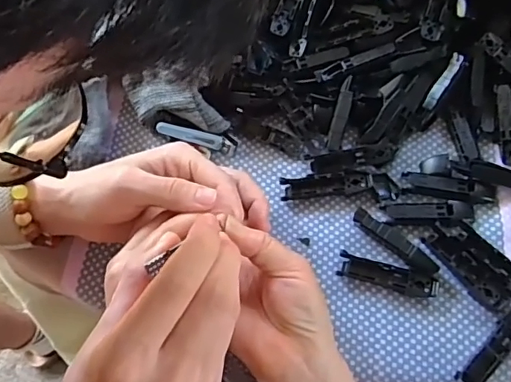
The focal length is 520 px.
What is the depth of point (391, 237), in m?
0.367
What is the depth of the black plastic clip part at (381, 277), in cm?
36.7
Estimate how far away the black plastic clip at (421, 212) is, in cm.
38.1
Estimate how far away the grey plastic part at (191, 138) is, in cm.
41.2
